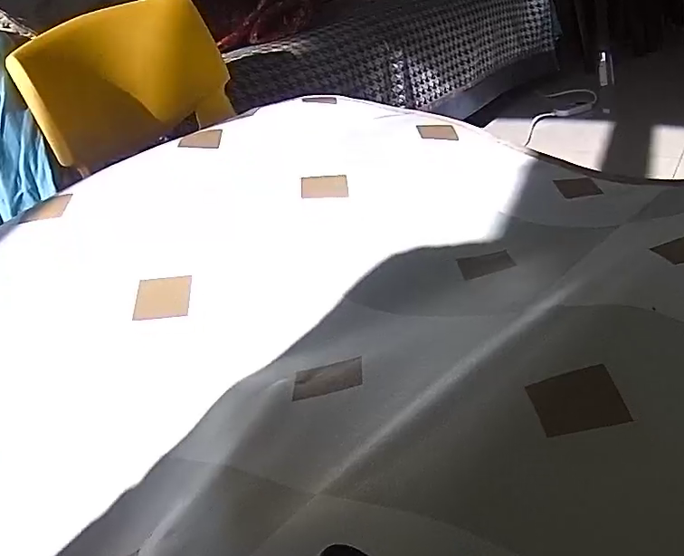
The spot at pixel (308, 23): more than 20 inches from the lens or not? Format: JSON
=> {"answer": true}
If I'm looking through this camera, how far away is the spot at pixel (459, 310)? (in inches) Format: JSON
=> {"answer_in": 18.6}
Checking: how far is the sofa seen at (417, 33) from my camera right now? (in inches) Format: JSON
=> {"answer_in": 53.4}
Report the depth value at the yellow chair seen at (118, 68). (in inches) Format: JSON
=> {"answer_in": 29.4}
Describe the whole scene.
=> A table covered in a white cloth with brown squares fills most of the view, with strong sunlight on the left and shadow on the right. Behind it are a yellow chair and a piece of furniture draped in black-and-white patterned fabric. A white cable lies on the pale floor at the upper right.
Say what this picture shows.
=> The picture shows a table with a white cover patterned with brown squares, partly in bright sunlight, with a yellow chair behind it.
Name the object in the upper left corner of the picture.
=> It is a yellow chair.
